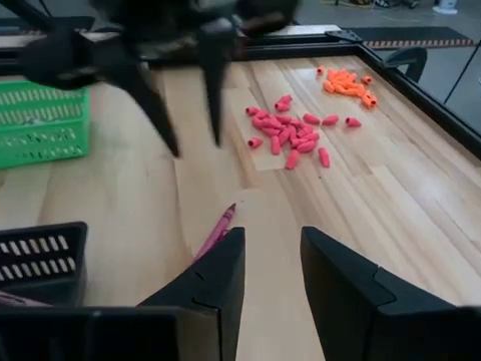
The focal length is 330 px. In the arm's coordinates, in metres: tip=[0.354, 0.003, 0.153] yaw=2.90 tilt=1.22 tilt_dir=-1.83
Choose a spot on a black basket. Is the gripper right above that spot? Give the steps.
Black basket: pixel (23, 261)
Spot straight below the gripper: below the image
Error right in the image ≈ -0.182 m
Error up in the image ≈ 0.081 m
Image right, in the arm's axes = (cos(yaw), sin(yaw)) = (cos(2.90), sin(2.90)) = (-0.971, 0.239)
Image up, in the arm's axes = (-sin(yaw), cos(yaw)) = (-0.239, -0.971)
Move = error right × image right + error up × image up = -0.182 × (-0.971, 0.239) + 0.081 × (-0.239, -0.971) = (0.157, -0.122) m
Goal = tip + move = (0.354, 0.003) + (0.157, -0.122) = (0.511, -0.119) m
Length of the move = √(0.157² + (-0.122)²) = 0.199 m
Lined up (within 0.02 m)? 0.199 ≥ 0.02, so no
